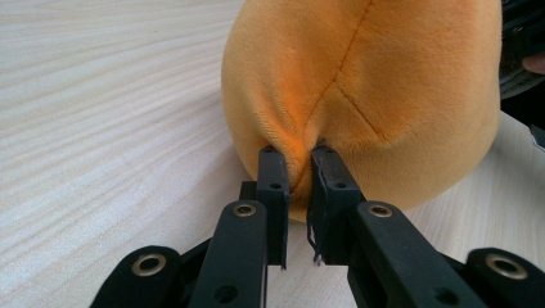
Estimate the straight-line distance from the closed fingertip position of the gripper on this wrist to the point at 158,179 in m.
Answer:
0.07

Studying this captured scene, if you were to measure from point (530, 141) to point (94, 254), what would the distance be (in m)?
0.41

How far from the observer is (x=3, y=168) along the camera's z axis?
0.12 metres

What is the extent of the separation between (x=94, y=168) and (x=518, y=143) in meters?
0.38

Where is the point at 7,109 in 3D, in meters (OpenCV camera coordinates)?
(-0.128, -0.021, 0.133)

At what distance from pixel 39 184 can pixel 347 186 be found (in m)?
0.12

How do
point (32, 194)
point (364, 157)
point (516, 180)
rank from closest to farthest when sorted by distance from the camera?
point (364, 157)
point (32, 194)
point (516, 180)

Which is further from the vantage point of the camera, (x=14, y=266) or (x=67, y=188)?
(x=67, y=188)

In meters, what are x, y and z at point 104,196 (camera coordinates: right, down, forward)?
(-0.073, 0.019, 0.121)

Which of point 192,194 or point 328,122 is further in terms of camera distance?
point 192,194

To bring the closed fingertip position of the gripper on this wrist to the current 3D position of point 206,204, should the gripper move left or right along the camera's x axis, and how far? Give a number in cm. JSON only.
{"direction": "left", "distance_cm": 4.1}

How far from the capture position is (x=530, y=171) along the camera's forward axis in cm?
26.2

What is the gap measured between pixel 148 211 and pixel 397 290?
10.6 centimetres

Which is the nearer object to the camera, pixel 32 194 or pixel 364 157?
pixel 364 157

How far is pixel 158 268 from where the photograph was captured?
0.06 m

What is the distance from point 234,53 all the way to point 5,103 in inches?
4.91

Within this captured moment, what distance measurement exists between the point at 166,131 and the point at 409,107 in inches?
4.82

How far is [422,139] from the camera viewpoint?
99mm

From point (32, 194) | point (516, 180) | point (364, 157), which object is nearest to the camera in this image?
point (364, 157)

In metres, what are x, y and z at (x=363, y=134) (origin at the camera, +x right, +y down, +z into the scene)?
(0.031, -0.007, 0.094)

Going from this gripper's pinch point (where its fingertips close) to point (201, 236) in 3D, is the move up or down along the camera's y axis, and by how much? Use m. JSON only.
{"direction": "down", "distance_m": 0.029}

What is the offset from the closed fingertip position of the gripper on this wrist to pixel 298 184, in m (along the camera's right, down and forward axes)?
(-0.001, 0.003, -0.018)

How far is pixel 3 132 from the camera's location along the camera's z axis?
12.5cm

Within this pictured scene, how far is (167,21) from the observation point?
234mm

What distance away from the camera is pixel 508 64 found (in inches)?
7.81

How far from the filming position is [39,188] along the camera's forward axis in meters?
0.12

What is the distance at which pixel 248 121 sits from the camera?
0.10 m
